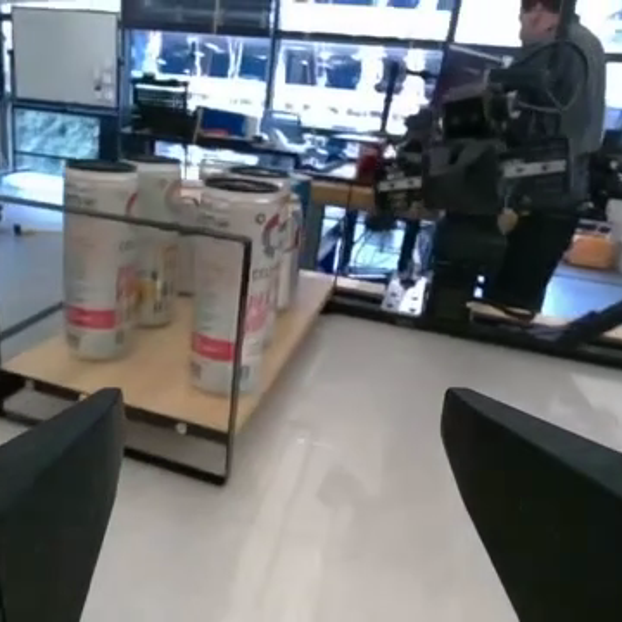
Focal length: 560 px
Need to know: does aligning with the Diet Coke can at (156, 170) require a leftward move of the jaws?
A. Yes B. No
A.

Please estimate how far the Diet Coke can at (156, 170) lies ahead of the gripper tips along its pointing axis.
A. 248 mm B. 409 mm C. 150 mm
B.

